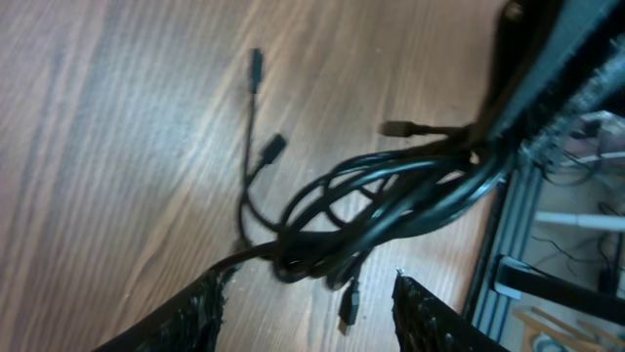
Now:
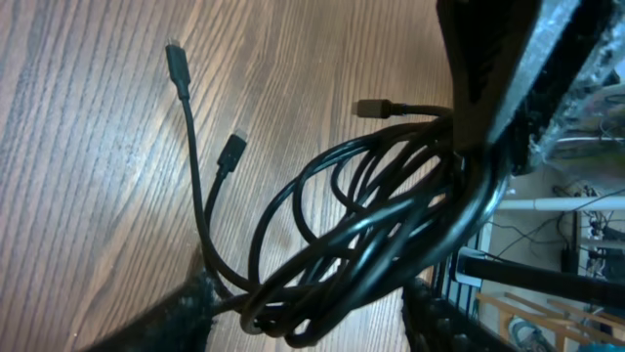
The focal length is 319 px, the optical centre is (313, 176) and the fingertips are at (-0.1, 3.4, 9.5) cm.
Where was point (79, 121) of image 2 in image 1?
[144, 94]
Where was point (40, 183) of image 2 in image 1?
[106, 151]
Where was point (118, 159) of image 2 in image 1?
[176, 134]
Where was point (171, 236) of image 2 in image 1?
[219, 213]
